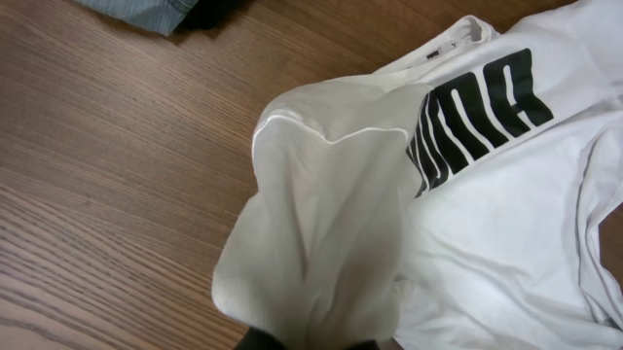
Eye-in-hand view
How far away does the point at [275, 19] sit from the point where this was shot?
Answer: ~11.7 inches
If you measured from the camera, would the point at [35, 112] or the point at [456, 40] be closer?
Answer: the point at [35, 112]
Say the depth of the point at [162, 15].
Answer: ~9.8 inches
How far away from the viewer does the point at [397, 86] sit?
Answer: ~12.2 inches
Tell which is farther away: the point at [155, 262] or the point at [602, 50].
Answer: the point at [602, 50]
